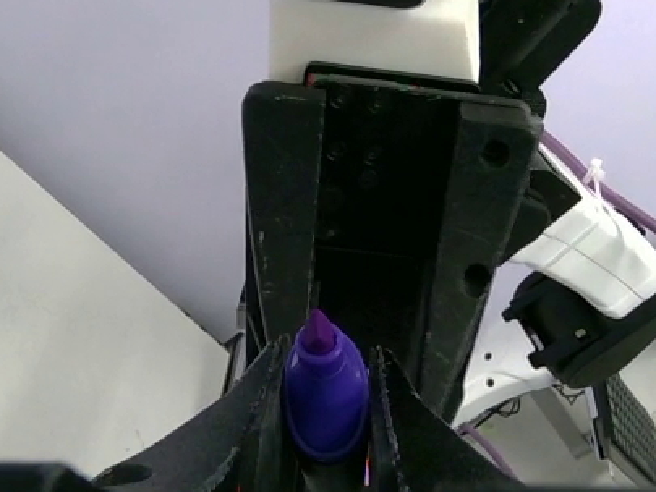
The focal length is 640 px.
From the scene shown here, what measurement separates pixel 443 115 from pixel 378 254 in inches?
1.84

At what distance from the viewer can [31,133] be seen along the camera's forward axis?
736mm

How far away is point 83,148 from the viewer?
0.745 m

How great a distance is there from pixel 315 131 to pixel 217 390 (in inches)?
24.51

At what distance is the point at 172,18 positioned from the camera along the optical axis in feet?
2.256

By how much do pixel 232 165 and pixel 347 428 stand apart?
2.244 ft

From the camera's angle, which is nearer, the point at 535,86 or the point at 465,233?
the point at 465,233

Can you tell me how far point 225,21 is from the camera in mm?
690

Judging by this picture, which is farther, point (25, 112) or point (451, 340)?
point (25, 112)

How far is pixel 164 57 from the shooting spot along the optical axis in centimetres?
70.4

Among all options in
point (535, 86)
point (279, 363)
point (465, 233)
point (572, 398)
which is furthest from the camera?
point (572, 398)

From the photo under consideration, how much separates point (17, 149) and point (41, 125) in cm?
4.3

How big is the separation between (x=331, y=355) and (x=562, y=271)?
317 millimetres

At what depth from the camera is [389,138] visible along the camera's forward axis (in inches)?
6.99

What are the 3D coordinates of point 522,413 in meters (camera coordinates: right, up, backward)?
(0.288, -0.248, -0.911)

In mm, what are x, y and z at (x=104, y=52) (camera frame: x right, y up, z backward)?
(-238, 206, -700)

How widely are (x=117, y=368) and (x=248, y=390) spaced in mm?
560

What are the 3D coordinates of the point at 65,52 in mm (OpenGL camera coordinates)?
(-279, 205, -700)

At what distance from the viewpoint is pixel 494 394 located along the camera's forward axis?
1.703ft

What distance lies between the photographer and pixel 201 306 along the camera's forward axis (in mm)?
838

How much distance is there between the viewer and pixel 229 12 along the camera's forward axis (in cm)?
68.6

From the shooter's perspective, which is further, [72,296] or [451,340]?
[72,296]

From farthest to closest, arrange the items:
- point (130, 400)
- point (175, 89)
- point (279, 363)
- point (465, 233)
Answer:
point (175, 89)
point (130, 400)
point (465, 233)
point (279, 363)
